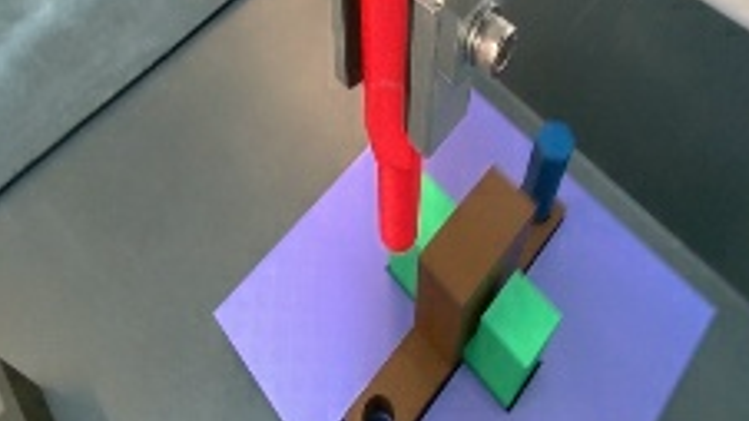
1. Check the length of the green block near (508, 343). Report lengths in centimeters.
5.6 cm
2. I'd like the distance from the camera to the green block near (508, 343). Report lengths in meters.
0.265 m
